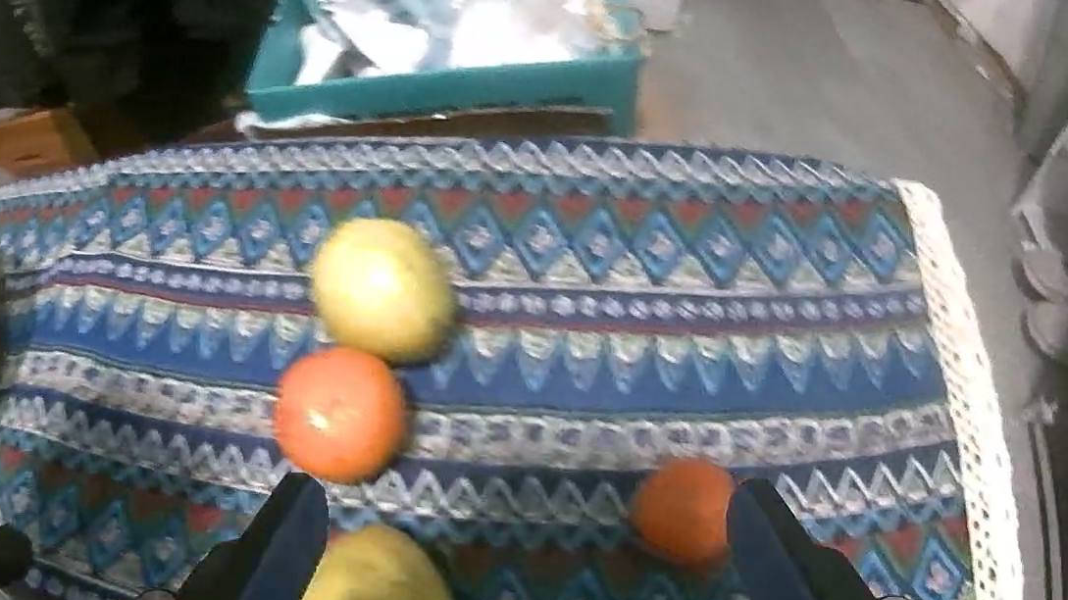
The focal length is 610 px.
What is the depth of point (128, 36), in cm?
52.2
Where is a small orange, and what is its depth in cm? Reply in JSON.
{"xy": [340, 422], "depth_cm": 25.6}
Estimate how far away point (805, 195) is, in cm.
34.5
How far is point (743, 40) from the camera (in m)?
1.109
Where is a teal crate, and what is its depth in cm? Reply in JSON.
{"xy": [601, 80], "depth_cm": 48.4}
